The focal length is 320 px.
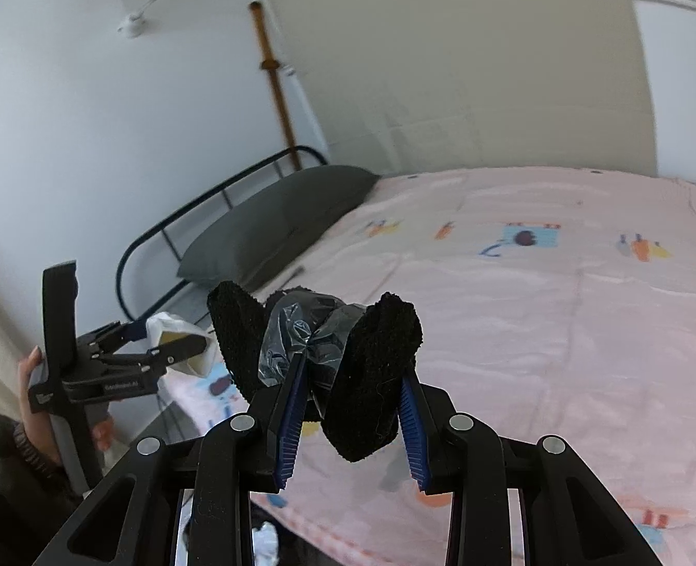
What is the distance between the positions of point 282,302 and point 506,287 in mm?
405

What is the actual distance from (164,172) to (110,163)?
188 millimetres

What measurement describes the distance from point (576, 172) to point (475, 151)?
32.6cm

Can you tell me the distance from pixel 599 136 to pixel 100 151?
4.609 feet

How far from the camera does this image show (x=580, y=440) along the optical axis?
221mm

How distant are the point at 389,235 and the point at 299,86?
83.3 cm

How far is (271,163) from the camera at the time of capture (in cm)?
109.0

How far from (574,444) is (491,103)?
86.4 cm

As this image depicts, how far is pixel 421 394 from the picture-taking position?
0.292ft

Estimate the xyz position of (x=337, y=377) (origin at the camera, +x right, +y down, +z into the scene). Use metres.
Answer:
(-0.004, 0.033, 0.110)

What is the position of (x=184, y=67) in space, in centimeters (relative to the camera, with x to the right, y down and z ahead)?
(-55.0, -73.1, 79.4)

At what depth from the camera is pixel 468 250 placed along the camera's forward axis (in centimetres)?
56.0

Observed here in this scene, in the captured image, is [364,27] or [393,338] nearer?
[393,338]

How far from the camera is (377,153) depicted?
3.627 feet

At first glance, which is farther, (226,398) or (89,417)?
(226,398)

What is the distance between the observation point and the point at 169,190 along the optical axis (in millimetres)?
859

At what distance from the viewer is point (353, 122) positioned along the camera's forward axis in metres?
1.07

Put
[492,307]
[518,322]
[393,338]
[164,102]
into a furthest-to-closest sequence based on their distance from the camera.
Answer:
[164,102]
[492,307]
[518,322]
[393,338]

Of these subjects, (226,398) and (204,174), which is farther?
(204,174)

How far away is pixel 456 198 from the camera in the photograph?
29.52 inches

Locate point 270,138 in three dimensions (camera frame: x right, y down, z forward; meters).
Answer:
(-0.292, -0.544, 1.094)

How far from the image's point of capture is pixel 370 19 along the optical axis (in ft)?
2.47

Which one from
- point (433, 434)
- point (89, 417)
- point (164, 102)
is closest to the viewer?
point (433, 434)
